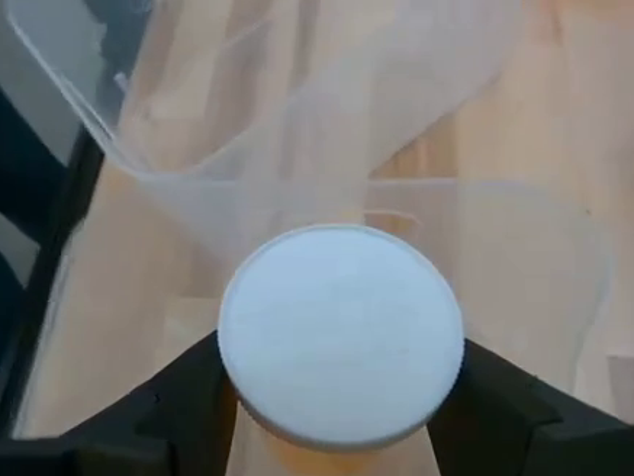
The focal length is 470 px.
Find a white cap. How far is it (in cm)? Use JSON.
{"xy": [341, 333], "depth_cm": 8.0}
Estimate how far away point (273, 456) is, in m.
0.18
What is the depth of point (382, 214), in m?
0.21
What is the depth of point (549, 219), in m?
0.19
